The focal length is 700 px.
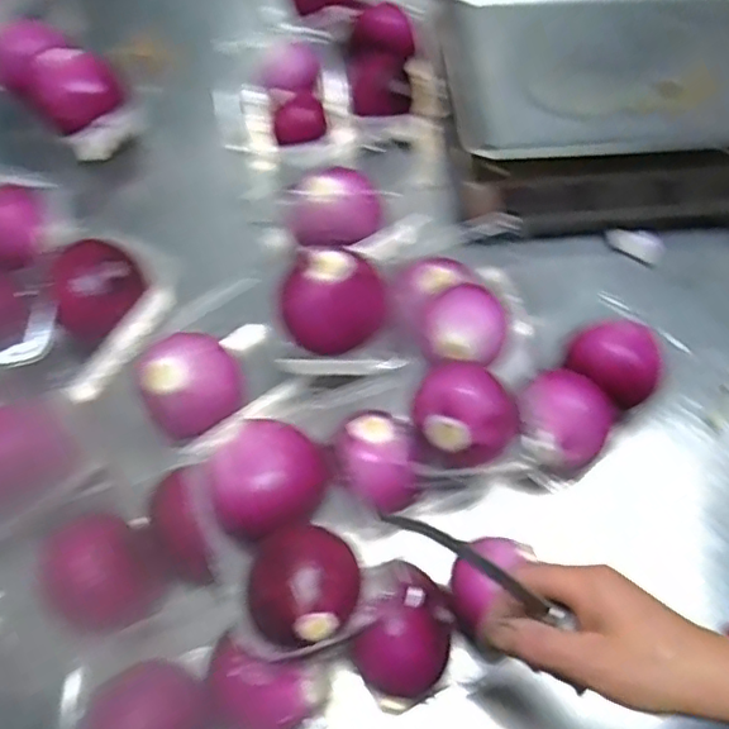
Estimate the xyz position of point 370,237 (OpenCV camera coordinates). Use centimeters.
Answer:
(0.7, -12.9, 71.2)

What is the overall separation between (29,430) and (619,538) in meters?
0.499

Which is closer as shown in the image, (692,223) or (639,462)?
(639,462)

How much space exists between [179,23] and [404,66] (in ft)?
1.000

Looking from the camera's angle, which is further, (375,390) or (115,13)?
(115,13)

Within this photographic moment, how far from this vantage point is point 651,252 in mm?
718

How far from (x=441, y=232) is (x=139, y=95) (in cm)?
35.8

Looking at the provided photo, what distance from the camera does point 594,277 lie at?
2.440ft

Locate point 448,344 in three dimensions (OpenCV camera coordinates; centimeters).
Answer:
(6.8, -1.6, 56.0)

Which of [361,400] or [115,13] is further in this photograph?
[115,13]

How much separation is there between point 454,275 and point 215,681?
38.1 cm

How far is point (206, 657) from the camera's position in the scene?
1.678 feet

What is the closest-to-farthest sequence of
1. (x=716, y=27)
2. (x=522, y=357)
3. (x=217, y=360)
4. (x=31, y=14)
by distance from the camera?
1. (x=522, y=357)
2. (x=217, y=360)
3. (x=716, y=27)
4. (x=31, y=14)

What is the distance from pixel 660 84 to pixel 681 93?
2.4 centimetres

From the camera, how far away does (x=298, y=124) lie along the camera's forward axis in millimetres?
767

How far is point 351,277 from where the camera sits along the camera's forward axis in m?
0.561

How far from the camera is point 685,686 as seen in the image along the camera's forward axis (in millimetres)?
347

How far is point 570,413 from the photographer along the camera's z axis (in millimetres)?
552

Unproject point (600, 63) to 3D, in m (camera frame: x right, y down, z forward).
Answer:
(0.246, -0.313, 0.714)

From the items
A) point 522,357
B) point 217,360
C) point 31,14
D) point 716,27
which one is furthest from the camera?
point 31,14

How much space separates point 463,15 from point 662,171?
10.70 inches

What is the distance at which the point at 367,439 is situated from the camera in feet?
1.863

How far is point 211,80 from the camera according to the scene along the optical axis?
787 millimetres
